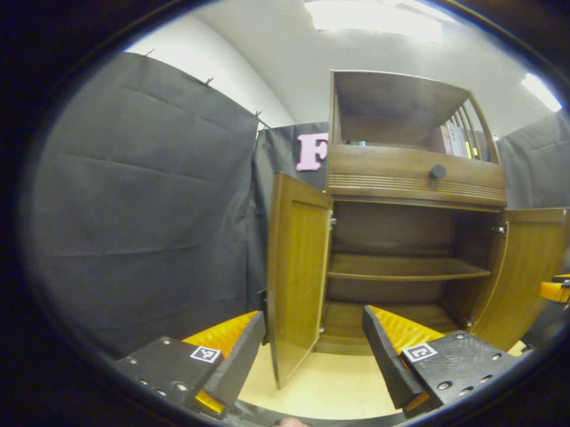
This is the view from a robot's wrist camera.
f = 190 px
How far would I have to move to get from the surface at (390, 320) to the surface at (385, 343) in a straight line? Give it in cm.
2.9 cm
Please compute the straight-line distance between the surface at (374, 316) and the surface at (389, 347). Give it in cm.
4.3 cm
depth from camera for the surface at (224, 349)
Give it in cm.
8.0 cm
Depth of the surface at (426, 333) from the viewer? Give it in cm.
6.9 cm
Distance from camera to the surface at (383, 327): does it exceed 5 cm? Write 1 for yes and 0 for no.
1
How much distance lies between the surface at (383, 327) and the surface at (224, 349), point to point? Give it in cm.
10.3 cm
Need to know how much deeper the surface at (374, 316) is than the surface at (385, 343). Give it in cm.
3.6 cm
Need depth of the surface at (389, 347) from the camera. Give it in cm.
6.8 cm
